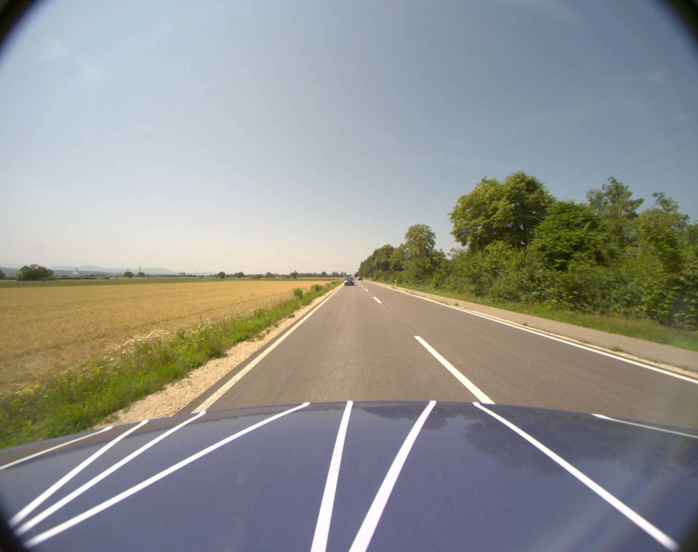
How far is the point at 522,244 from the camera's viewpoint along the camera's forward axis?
2098 centimetres

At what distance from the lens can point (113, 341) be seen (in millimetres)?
6521

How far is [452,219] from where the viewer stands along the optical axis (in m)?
24.2

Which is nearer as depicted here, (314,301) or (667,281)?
(667,281)

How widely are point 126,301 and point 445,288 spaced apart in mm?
28388

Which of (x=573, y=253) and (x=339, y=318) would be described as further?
(x=573, y=253)

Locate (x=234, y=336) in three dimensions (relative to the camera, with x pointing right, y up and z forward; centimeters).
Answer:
(-340, -168, 716)

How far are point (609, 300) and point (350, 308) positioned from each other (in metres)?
10.4

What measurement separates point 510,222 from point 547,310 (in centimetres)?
1010

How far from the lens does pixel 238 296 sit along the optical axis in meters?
22.3

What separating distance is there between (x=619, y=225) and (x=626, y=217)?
2.22 meters

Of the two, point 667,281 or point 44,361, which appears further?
point 667,281

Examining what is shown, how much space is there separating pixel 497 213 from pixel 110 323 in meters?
23.4

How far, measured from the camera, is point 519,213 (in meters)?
19.1

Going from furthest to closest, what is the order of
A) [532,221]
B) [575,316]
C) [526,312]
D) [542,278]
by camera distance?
[532,221] > [542,278] > [526,312] > [575,316]

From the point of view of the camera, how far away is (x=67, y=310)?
44.7ft

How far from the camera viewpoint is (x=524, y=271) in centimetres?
1400

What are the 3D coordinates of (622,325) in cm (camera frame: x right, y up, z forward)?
(861, -146, 776)

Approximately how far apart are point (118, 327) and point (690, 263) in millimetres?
19067

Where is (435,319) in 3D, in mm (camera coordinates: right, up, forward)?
(3308, -1558, 9477)

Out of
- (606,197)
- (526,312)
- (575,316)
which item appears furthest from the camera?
(606,197)

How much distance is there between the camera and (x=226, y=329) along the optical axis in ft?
25.3

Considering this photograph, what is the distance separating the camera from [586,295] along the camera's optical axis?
1000 centimetres
